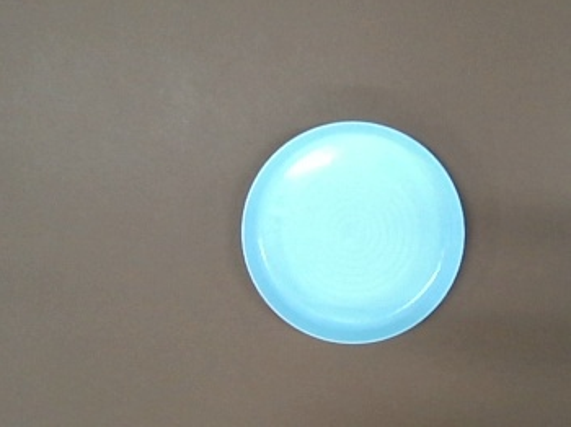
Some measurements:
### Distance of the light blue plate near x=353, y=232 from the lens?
Looks like 53.7 cm.

